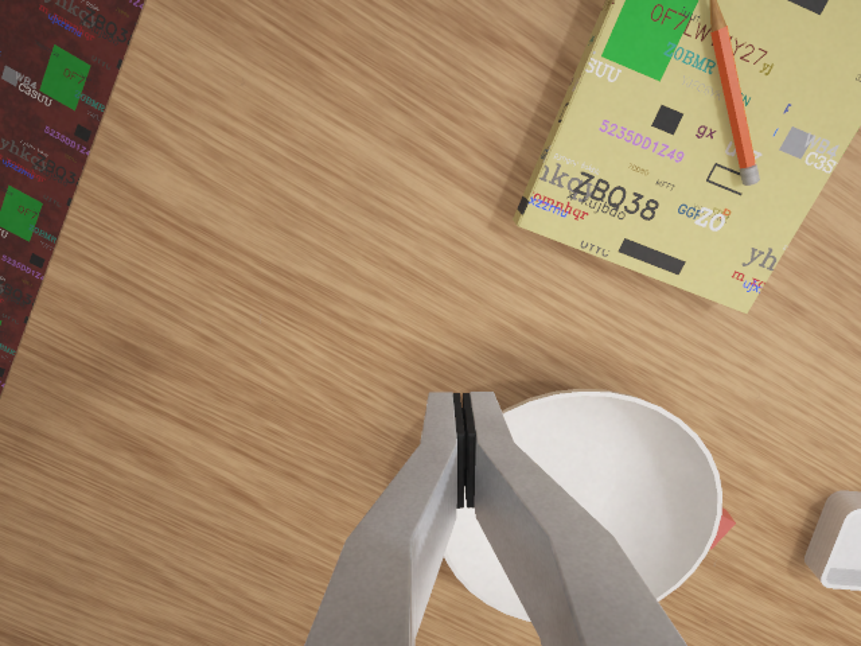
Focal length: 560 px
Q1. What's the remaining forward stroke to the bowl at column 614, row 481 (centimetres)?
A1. 21.1

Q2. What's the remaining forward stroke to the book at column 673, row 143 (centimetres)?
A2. 19.7

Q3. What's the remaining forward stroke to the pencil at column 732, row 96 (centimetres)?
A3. 18.8

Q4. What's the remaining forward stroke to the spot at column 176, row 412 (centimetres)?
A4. 22.3

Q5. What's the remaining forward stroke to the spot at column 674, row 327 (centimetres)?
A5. 21.6

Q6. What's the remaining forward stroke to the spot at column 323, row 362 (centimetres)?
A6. 22.2

